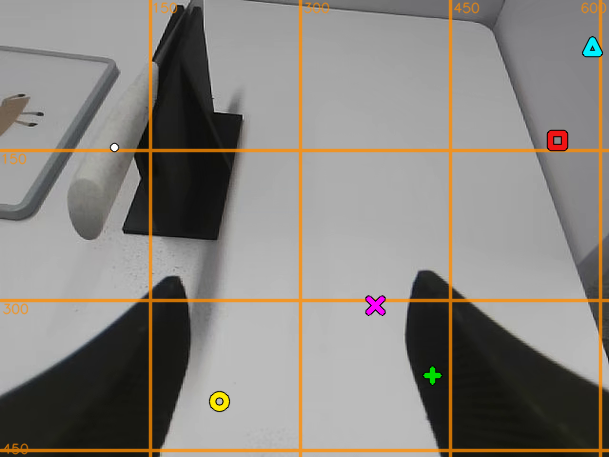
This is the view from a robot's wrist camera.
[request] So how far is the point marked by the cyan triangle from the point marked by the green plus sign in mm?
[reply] ~443 mm
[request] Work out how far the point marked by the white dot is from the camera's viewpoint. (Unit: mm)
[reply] Approximately 251 mm.
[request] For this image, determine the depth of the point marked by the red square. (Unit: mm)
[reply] It's 469 mm away.
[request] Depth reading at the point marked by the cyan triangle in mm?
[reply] The point marked by the cyan triangle sits about 429 mm away.
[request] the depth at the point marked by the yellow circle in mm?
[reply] Close to 315 mm.
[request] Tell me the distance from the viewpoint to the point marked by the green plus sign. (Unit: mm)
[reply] Roughly 102 mm.
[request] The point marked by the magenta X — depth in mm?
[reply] It's 367 mm away.
